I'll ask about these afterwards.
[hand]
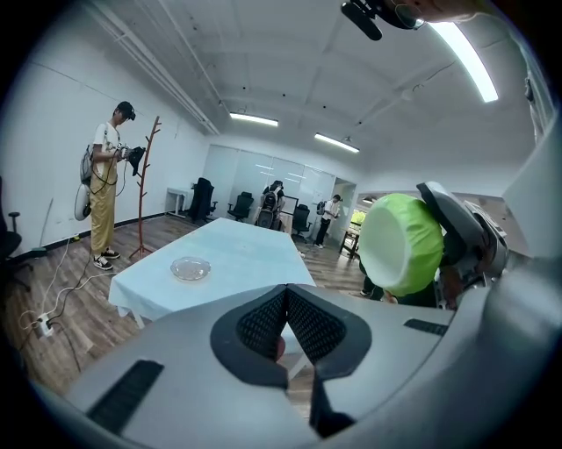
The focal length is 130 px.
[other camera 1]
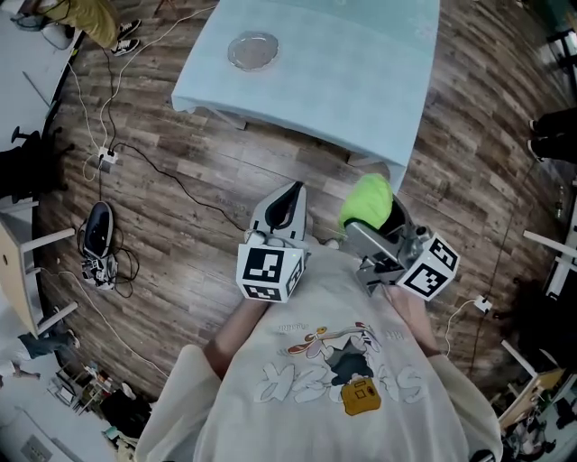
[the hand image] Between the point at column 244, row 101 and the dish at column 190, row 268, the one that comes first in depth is the dish at column 190, row 268.
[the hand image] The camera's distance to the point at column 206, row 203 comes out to 2.81 meters.
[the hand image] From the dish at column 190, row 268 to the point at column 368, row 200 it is 5.09 meters.
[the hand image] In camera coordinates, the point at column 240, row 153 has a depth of 3.72 meters.
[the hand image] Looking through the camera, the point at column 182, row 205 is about 2.89 meters away.
